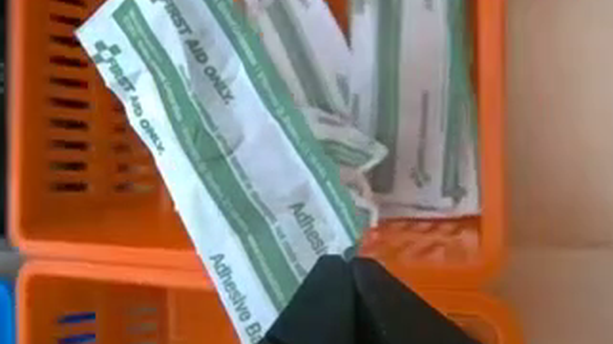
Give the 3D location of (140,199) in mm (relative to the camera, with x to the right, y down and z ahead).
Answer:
(-61, 10, 226)

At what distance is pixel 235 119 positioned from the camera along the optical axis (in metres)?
0.130

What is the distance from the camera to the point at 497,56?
4.80 inches

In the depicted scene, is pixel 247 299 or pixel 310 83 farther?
pixel 310 83

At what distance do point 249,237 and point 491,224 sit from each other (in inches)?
1.89

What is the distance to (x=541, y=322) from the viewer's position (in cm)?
17.0

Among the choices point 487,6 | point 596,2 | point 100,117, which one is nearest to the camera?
point 487,6

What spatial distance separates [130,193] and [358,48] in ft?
0.319

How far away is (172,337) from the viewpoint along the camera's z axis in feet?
0.746

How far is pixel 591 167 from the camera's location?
0.166 m

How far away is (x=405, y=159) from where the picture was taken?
181mm

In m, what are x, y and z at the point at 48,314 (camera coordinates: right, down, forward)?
(-0.081, 0.045, 0.193)

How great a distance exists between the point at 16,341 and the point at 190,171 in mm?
111

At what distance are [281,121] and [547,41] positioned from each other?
0.088 metres

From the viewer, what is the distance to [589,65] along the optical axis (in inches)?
6.59

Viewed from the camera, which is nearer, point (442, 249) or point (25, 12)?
point (442, 249)

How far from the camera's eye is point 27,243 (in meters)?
0.188

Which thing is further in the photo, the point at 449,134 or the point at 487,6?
the point at 449,134

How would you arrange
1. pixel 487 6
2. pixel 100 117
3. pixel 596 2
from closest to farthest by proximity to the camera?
pixel 487 6 → pixel 596 2 → pixel 100 117

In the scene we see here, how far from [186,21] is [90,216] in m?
0.100

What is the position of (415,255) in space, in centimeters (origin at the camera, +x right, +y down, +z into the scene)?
(2.5, 1.9, 14.1)

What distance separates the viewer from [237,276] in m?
0.124

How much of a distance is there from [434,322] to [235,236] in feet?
0.179
